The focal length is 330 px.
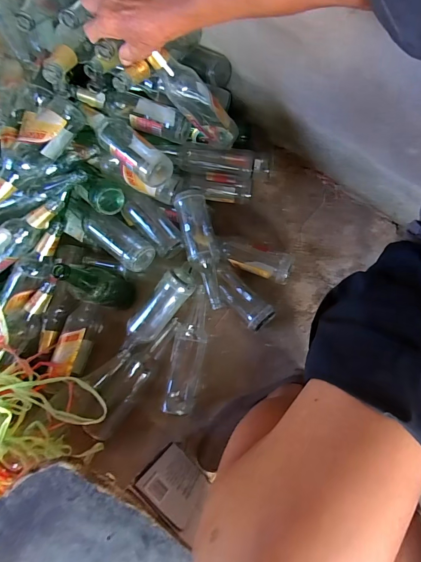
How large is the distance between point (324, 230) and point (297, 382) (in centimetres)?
36.2

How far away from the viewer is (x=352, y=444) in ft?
0.79

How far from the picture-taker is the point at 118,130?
27.49 inches

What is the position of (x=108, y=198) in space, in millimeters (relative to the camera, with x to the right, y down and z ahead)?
(-205, -182, 716)

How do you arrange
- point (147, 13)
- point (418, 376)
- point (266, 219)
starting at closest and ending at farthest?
point (418, 376) < point (147, 13) < point (266, 219)

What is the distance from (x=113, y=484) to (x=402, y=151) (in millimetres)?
721

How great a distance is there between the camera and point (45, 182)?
2.363 ft

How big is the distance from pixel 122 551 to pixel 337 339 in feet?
1.43

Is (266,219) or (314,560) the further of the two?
(266,219)

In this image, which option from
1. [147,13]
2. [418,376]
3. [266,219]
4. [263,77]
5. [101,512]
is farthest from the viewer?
[266,219]

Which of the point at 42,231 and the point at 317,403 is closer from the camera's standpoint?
the point at 317,403

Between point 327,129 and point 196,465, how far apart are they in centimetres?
74.7

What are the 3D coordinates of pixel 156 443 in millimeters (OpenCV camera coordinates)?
(-108, 356, 829)

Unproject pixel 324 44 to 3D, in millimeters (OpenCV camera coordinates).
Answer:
(187, -387, 468)

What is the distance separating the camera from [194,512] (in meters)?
0.59

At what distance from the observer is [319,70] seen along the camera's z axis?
52.7cm

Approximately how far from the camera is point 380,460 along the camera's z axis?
23.6 cm

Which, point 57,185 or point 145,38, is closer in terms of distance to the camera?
point 145,38

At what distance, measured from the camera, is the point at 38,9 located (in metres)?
0.60

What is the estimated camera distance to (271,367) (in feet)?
2.44

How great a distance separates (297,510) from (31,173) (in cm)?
71.3

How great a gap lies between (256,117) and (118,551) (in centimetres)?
85.8

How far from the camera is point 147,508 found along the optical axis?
0.52 meters
